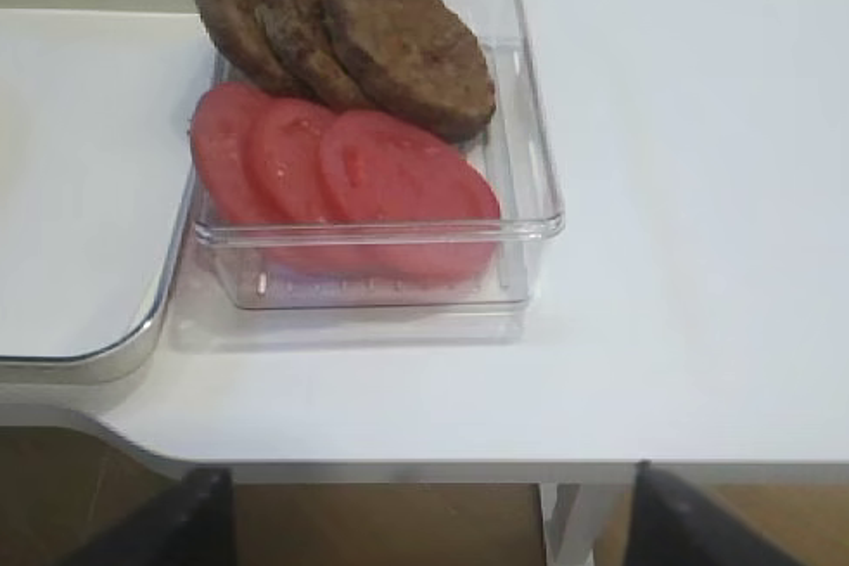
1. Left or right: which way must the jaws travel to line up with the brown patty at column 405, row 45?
left
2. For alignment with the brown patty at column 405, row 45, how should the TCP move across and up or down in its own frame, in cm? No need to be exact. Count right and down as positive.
(-1, -6)
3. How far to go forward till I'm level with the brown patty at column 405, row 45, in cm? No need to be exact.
29
